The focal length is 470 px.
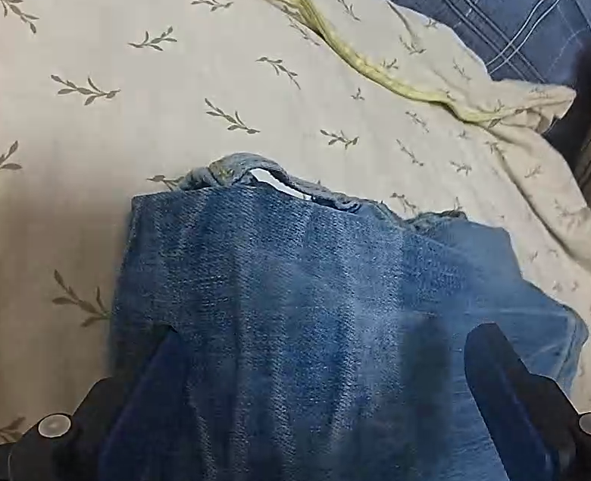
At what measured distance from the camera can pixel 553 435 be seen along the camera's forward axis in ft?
0.234

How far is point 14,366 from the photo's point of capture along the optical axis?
0.417 ft

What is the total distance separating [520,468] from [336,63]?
0.318 metres

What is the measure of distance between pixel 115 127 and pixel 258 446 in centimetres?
14.1

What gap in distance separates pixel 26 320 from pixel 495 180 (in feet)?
1.489

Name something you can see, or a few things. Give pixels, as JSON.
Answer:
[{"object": "waistband", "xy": [258, 176]}]

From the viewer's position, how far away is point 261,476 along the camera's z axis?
0.350ft

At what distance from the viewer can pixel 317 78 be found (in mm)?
311

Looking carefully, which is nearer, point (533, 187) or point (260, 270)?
point (260, 270)

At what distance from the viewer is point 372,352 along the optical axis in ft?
0.414

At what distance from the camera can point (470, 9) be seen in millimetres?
465

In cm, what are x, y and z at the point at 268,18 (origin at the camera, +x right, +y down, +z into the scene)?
(-2.0, -15.1, 29.8)

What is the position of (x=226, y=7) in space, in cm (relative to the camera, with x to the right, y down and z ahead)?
(-4.5, -14.6, 27.2)

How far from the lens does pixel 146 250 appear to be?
5.06 inches

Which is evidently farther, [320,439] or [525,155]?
[525,155]

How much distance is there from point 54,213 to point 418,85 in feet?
1.147

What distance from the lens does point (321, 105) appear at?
0.301 meters

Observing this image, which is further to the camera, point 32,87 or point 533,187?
point 533,187
